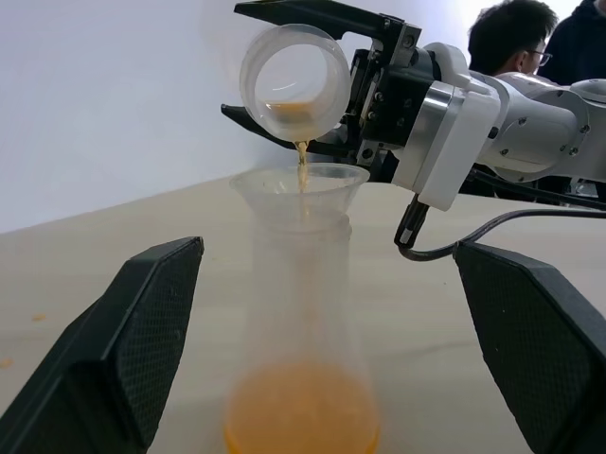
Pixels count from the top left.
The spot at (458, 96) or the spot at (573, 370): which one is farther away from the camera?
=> The spot at (458, 96).
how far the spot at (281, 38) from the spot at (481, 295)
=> Approximately 127 mm.
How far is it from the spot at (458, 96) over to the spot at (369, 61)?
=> Approximately 51 mm.
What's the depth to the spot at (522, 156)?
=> Approximately 217 mm.
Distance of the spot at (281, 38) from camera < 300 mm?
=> Yes.
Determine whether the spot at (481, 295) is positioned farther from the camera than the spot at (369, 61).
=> No.
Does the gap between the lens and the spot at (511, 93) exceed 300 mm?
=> No.
